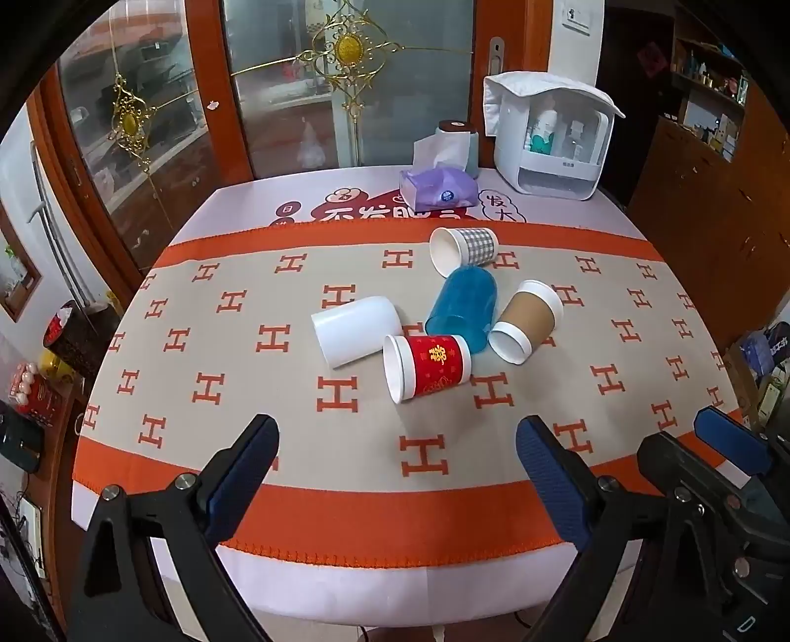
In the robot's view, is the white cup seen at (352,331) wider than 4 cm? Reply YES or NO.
YES.
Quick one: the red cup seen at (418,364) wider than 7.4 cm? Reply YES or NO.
NO.
